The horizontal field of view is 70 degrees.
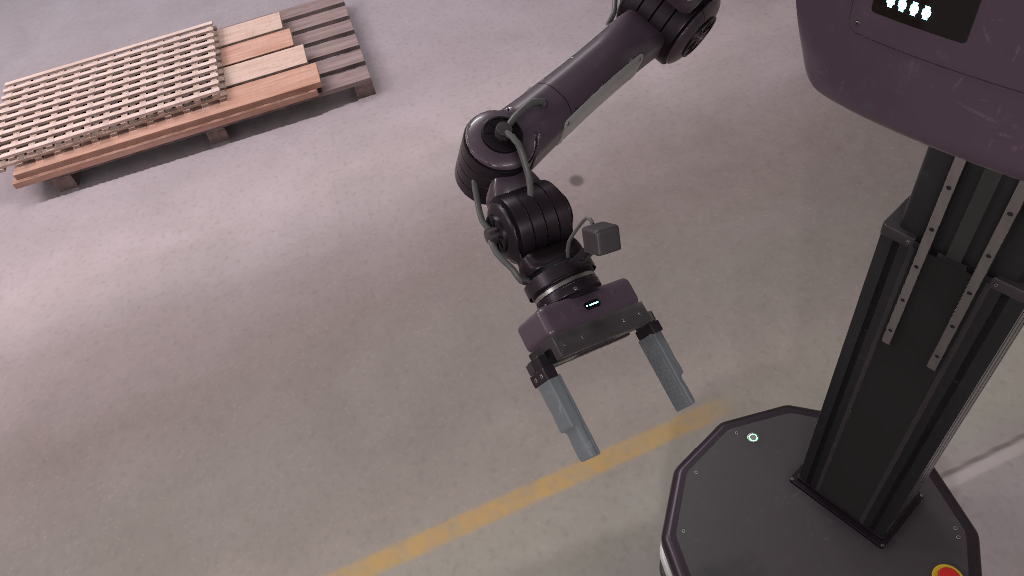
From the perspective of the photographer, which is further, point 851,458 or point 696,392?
point 696,392

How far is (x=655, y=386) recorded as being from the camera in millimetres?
1796

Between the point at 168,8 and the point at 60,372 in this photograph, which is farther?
the point at 168,8

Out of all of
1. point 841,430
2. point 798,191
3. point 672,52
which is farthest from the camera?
point 798,191

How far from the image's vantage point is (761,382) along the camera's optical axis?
1761 millimetres

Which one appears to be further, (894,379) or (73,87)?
(73,87)

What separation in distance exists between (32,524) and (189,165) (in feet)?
4.394

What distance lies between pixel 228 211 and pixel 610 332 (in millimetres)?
2107

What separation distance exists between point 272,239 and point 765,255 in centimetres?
149.8

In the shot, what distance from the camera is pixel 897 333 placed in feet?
3.015

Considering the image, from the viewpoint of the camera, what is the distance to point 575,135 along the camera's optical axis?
8.053 feet

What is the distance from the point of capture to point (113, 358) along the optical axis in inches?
83.16

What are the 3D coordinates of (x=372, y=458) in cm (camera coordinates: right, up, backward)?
(-33.9, -41.4, -178.1)

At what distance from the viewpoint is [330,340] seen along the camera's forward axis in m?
2.038

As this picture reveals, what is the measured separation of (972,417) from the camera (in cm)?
162.9

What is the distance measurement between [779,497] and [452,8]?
2491 millimetres

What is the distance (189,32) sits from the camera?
297.9 centimetres

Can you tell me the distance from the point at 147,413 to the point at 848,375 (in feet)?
5.701

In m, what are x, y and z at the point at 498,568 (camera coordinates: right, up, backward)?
(-0.029, -0.600, -1.567)

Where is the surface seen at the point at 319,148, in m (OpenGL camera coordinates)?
(-0.686, 0.497, -2.614)

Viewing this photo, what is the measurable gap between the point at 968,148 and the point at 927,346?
0.481 m

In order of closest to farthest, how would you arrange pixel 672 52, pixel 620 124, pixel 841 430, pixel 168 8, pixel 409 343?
pixel 672 52
pixel 841 430
pixel 409 343
pixel 620 124
pixel 168 8

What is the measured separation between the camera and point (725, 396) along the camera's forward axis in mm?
1751
